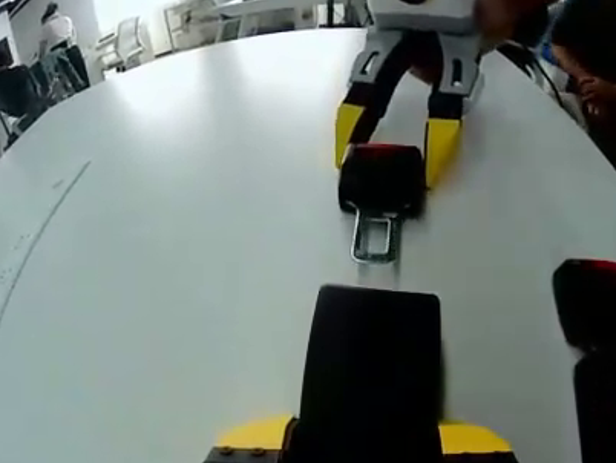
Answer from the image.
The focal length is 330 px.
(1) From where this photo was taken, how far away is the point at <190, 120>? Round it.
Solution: 33 centimeters or so.
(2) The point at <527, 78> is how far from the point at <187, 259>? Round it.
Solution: 49 centimeters or so.
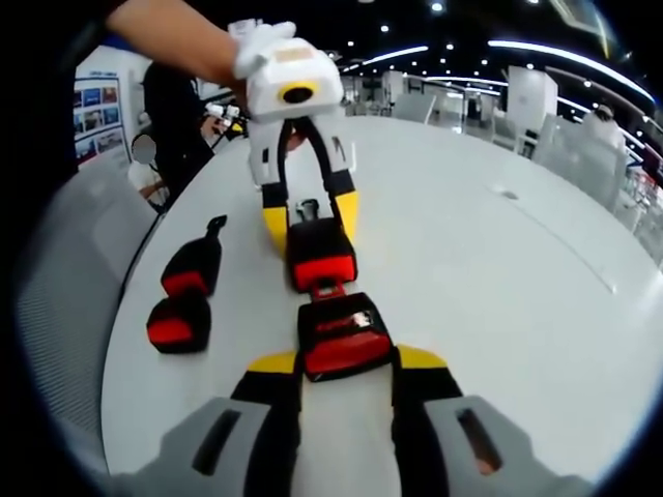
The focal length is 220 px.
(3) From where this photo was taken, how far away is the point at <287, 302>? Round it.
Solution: 16 centimeters or so.
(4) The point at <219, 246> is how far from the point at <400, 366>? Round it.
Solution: 20 centimeters or so.
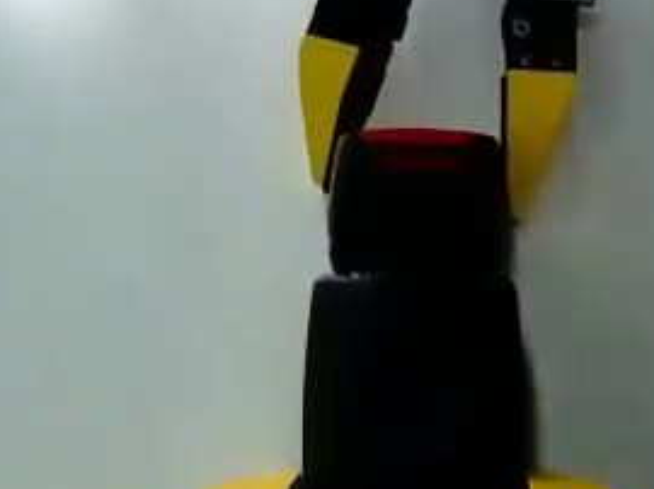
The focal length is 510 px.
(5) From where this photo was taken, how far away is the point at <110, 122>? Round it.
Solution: 21 centimeters or so.
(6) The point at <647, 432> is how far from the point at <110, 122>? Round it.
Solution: 23 centimeters or so.
